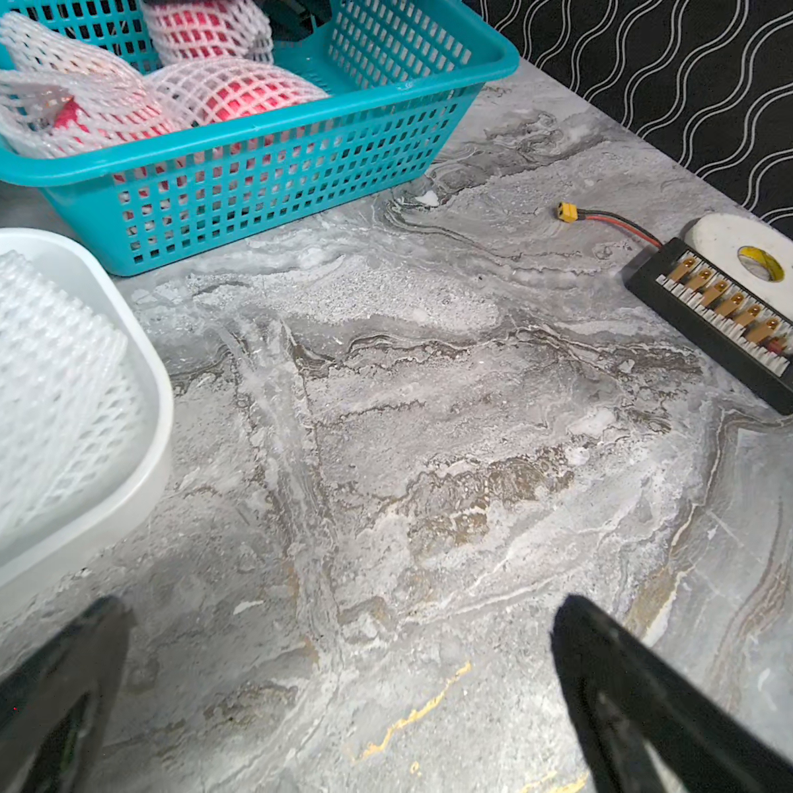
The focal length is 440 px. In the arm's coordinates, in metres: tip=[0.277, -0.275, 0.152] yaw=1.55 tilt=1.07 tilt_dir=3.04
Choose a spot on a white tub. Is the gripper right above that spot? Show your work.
White tub: at (145, 384)
Spot straight below the gripper: (301, 663)
Offset right in the picture ≈ -0.082 m
Offset up in the picture ≈ 0.099 m
Picture right, in the arm's axes = (cos(yaw), sin(yaw)) = (cos(1.55), sin(1.55)) = (0.021, 1.000)
Picture up, in the arm's axes = (-sin(yaw), cos(yaw)) = (-1.000, 0.021)
Move = offset right × picture right + offset up × picture up = -0.082 × (0.021, 1.000) + 0.099 × (-1.000, 0.021) = (-0.101, -0.080) m
New position = tip + move = (0.277, -0.275) + (-0.101, -0.080) = (0.176, -0.355) m
Length of the move = √((-0.101)² + (-0.080)²) = 0.129 m
Lined up (within 0.02 m)? 0.129 ≥ 0.02, so no
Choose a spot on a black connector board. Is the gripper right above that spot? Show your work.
Black connector board: at (730, 322)
Spot straight below the gripper: (301, 663)
Offset right in the picture ≈ 0.318 m
Offset up in the picture ≈ 0.212 m
Picture right, in the arm's axes = (cos(yaw), sin(yaw)) = (cos(1.55), sin(1.55)) = (0.021, 1.000)
Picture up, in the arm's axes = (-sin(yaw), cos(yaw)) = (-1.000, 0.021)
Move = offset right × picture right + offset up × picture up = 0.318 × (0.021, 1.000) + 0.212 × (-1.000, 0.021) = (-0.205, 0.322) m
New position = tip + move = (0.277, -0.275) + (-0.205, 0.322) = (0.072, 0.047) m
Length of the move = √((-0.205)² + 0.322²) = 0.382 m
Lined up (within 0.02 m)? 0.382 ≥ 0.02, so no
